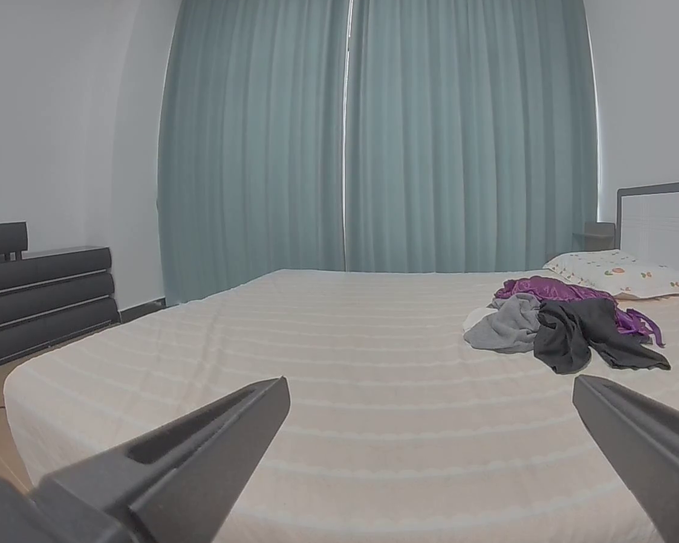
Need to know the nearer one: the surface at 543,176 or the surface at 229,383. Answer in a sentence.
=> Measured from the camera, the closer of the surface at 543,176 and the surface at 229,383 is the surface at 229,383.
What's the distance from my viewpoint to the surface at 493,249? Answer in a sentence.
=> The estimated depth of the surface at 493,249 from the camera is 1.78 m.
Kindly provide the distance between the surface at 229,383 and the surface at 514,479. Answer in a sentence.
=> The straight-line distance between the surface at 229,383 and the surface at 514,479 is 0.53 m.
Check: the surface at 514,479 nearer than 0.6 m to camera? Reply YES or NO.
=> YES.
